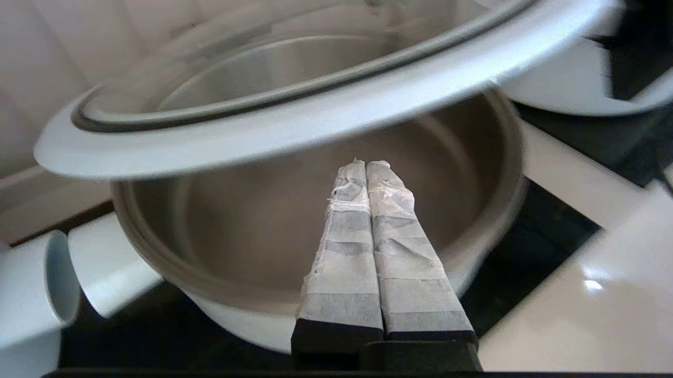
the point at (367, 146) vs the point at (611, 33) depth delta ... 18.1 cm
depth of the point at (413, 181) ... 36.3 cm
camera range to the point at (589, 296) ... 29.2 cm
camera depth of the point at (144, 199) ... 26.3 cm
